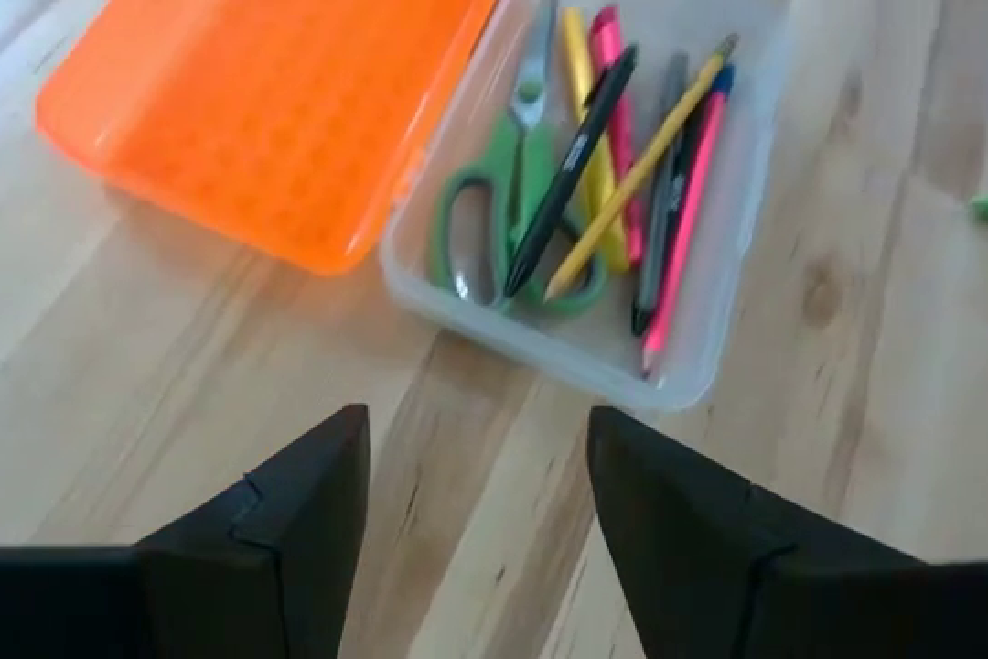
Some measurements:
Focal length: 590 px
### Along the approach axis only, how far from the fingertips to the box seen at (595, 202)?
approximately 16.6 centimeters

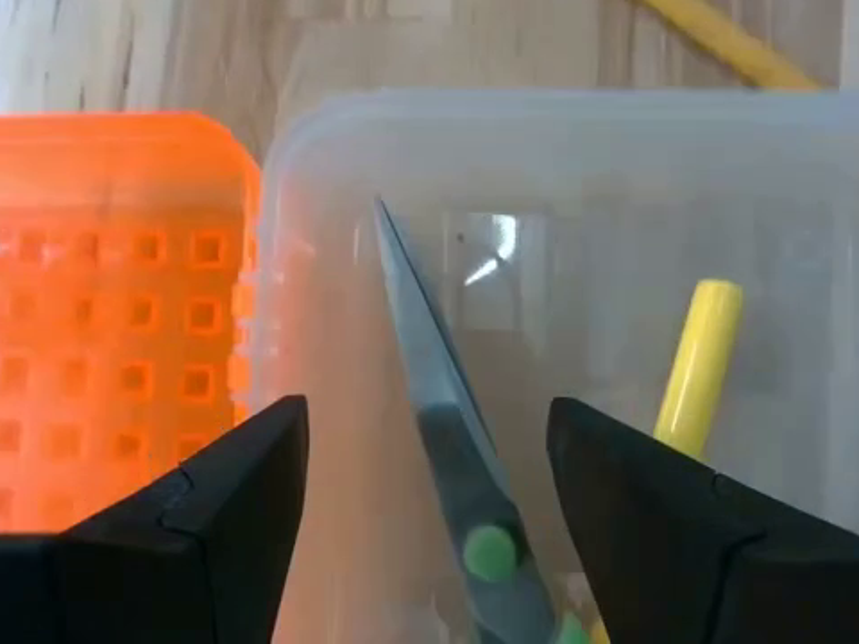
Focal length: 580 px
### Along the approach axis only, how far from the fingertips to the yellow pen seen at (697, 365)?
approximately 1.7 centimeters

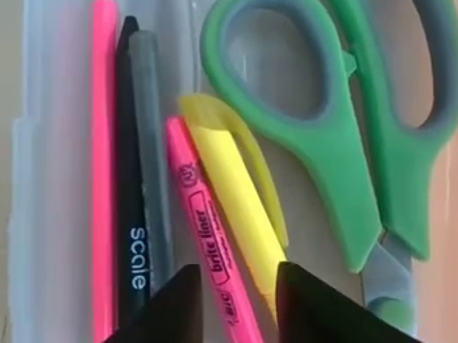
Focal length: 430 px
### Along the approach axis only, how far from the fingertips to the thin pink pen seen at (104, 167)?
approximately 2.9 centimeters

